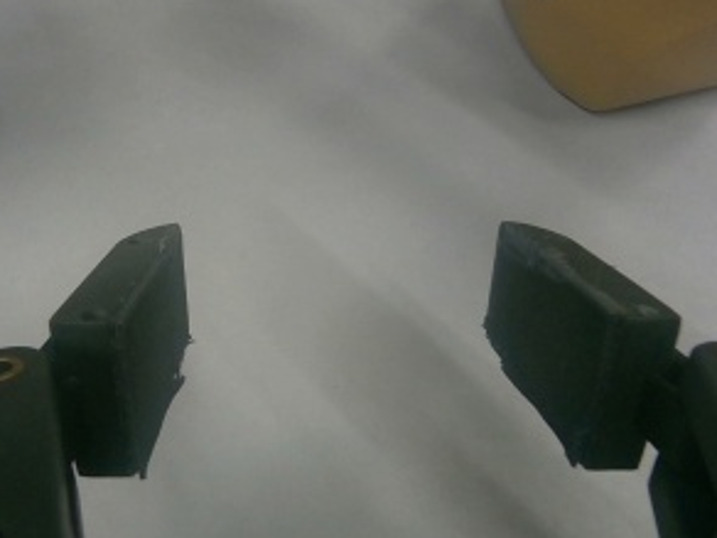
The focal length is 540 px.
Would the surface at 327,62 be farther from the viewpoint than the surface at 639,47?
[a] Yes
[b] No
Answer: a
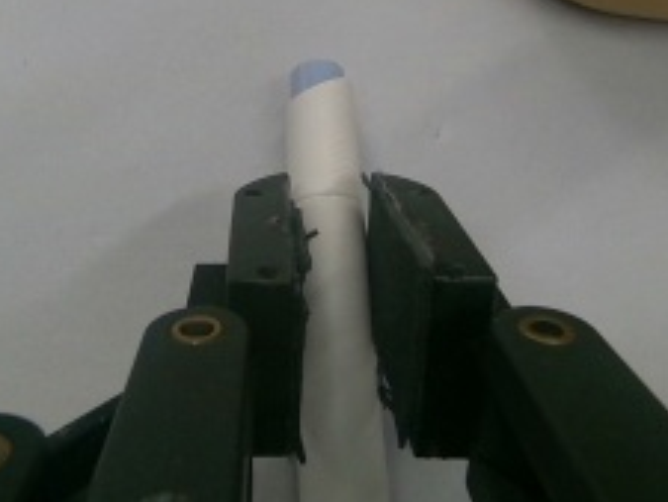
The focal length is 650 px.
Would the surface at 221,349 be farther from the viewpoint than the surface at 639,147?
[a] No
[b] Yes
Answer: a
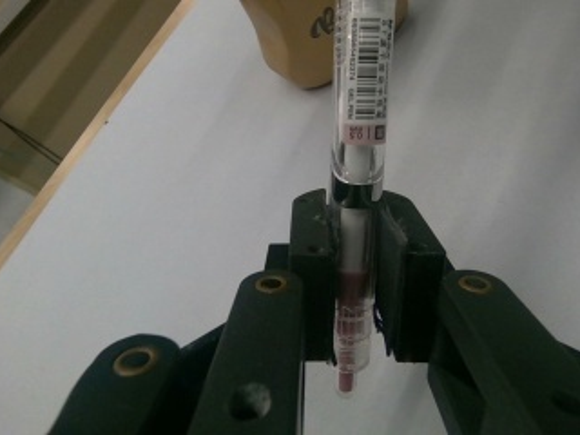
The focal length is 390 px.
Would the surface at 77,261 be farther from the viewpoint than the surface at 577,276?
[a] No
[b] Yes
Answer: b
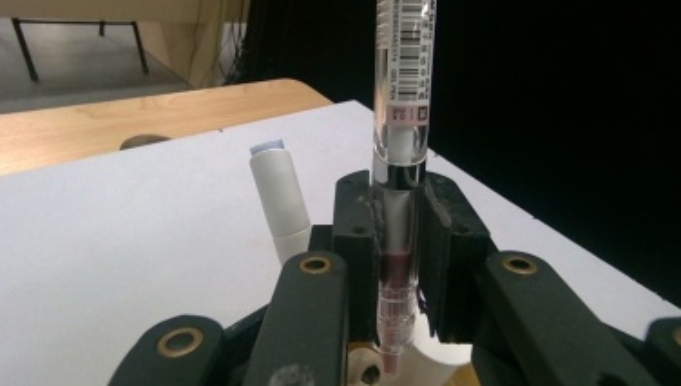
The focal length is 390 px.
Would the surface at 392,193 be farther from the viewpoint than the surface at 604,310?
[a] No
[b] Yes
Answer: a
